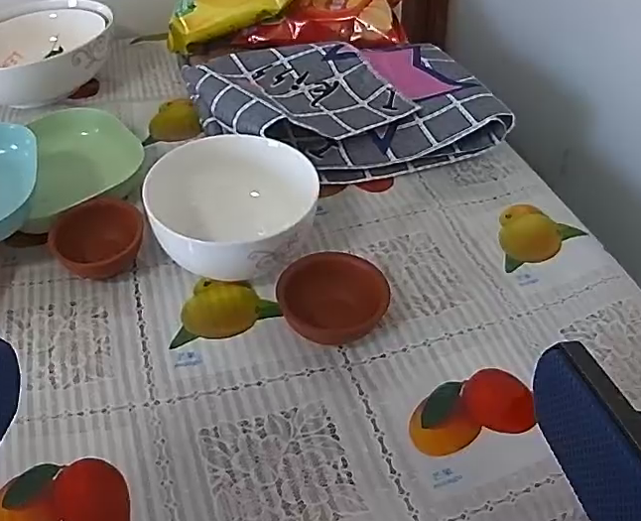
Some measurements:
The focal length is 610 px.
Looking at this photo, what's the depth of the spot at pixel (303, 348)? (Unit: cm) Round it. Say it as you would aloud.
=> thirty-nine centimetres
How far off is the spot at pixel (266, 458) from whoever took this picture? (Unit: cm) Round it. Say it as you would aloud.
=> thirty-three centimetres
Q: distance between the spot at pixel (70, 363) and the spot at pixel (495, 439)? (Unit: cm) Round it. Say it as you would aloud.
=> twenty-seven centimetres
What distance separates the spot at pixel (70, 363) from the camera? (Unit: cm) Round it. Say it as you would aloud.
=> thirty-seven centimetres
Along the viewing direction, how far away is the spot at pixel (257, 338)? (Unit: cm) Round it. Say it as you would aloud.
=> thirty-nine centimetres
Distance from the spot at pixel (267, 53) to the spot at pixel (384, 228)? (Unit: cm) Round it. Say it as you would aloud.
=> twenty-four centimetres
